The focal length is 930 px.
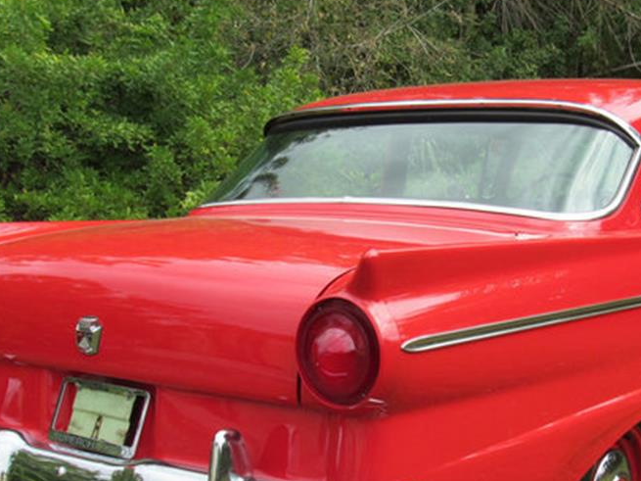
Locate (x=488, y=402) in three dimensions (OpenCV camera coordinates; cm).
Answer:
(40, 39, 218)

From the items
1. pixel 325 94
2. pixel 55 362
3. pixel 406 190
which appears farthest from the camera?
pixel 325 94

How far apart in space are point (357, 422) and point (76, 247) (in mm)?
1061

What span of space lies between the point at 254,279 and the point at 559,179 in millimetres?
1133

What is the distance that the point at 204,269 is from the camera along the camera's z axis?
231 cm

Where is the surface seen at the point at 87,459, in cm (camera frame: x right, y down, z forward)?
(-58, 55, 239)

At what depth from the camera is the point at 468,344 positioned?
210cm

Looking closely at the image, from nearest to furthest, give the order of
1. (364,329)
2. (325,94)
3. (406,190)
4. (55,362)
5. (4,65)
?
(364,329), (55,362), (406,190), (4,65), (325,94)

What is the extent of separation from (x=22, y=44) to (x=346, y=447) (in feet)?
19.1

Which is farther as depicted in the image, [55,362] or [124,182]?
[124,182]

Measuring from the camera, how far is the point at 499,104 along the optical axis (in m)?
3.11

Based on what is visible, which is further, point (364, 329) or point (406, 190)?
point (406, 190)

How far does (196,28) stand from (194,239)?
5557 mm

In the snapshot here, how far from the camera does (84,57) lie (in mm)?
7426

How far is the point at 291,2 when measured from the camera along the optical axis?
368 inches

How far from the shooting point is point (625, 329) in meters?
2.58

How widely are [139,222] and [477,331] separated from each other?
1447 millimetres

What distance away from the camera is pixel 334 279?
6.96 feet

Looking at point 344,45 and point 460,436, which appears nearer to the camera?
point 460,436

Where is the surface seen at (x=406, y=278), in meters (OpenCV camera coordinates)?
(0.19, 0.08, 2.02)

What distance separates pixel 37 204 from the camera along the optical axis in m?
7.33

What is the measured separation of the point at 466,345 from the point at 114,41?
6.32m

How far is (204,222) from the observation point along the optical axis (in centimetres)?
304
